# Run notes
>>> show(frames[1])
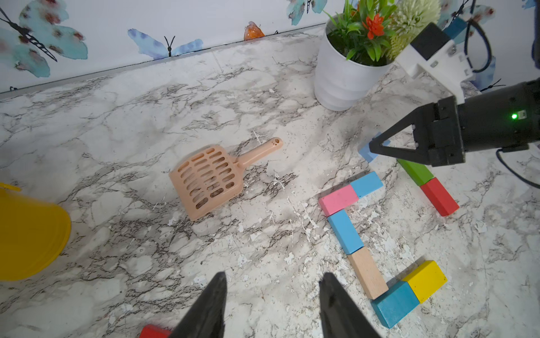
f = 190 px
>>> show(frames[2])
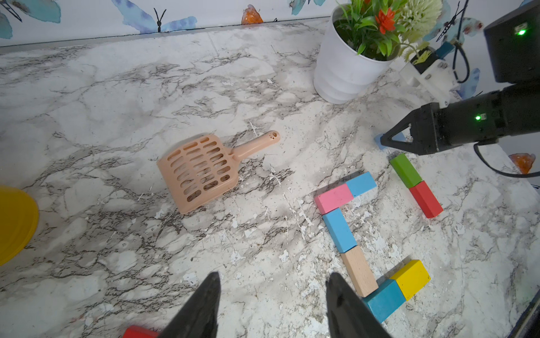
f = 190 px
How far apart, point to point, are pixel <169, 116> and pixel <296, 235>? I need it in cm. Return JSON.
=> {"result_cm": 27.3}
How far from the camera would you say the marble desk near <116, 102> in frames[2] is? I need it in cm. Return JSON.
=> {"result_cm": 29.9}
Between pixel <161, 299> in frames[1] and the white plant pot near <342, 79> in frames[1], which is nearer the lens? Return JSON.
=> {"result": "pixel <161, 299> in frames[1]"}
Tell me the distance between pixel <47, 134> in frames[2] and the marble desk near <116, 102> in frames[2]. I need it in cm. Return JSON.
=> {"result_cm": 9.2}
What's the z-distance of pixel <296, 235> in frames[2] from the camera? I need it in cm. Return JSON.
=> {"result_cm": 29.1}
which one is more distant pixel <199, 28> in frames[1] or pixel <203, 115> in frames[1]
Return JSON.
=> {"result": "pixel <199, 28> in frames[1]"}
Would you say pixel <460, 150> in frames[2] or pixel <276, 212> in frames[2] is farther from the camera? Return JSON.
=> {"result": "pixel <460, 150> in frames[2]"}
